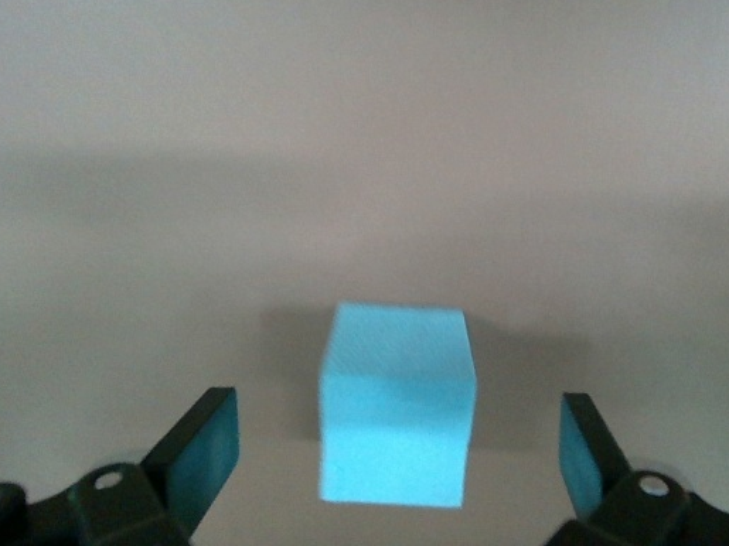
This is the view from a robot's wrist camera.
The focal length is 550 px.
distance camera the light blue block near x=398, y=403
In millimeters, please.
Depth: 205 mm.
